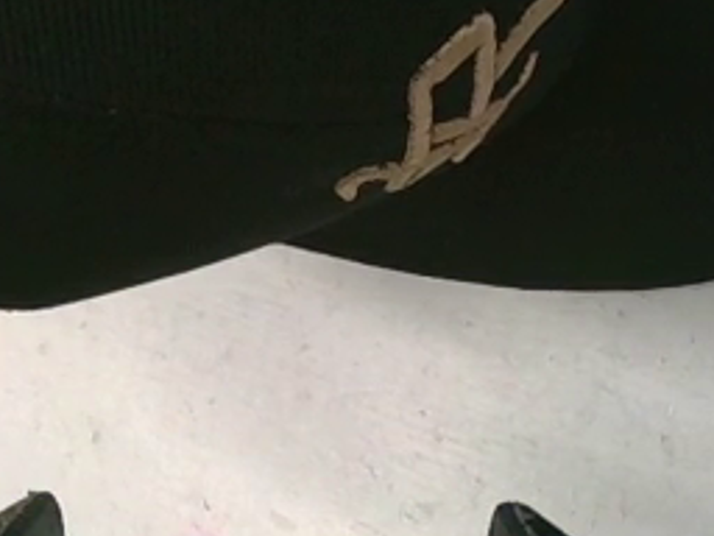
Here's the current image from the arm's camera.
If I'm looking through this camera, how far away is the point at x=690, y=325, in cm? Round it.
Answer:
27
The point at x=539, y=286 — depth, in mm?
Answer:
284
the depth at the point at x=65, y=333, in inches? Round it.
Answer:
17
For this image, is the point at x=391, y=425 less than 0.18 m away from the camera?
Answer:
Nope
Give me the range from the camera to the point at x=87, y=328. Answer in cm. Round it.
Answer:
43
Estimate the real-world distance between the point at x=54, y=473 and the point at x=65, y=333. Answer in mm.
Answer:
58
